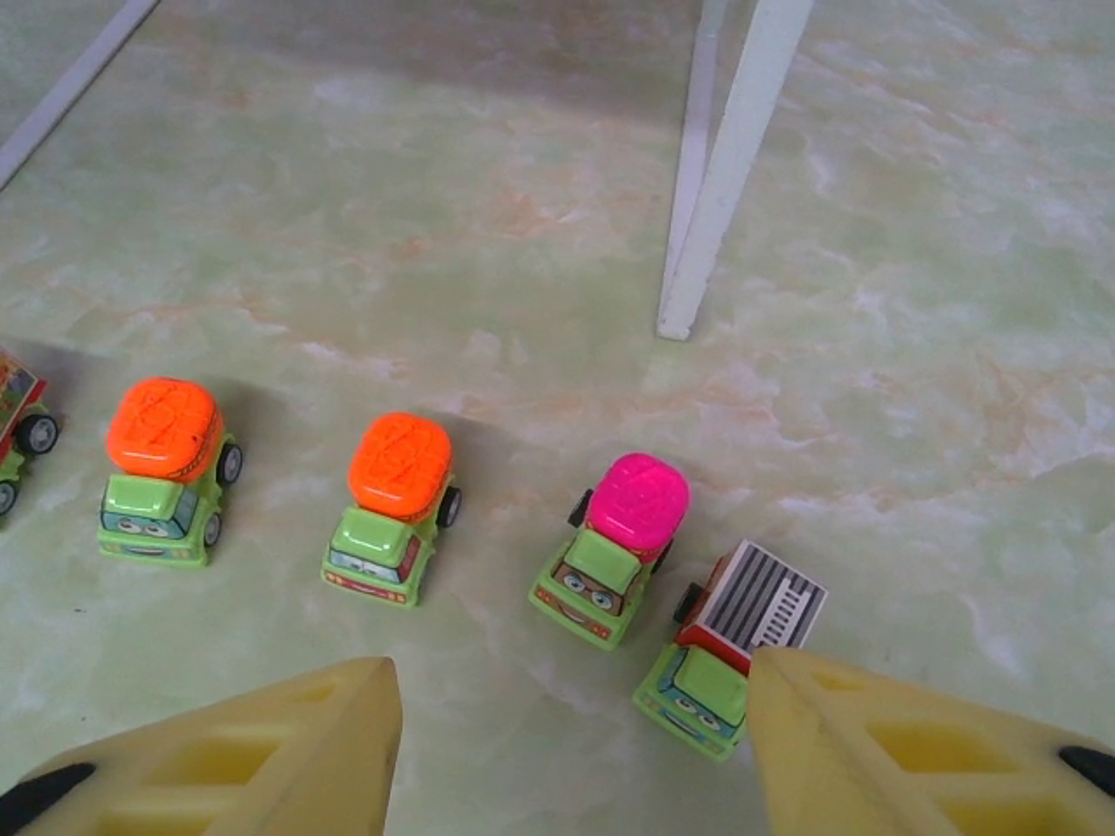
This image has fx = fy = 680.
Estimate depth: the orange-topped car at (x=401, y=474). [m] 0.188 m
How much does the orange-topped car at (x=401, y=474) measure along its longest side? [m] 0.053 m
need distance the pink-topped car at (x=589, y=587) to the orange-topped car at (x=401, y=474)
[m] 0.061 m
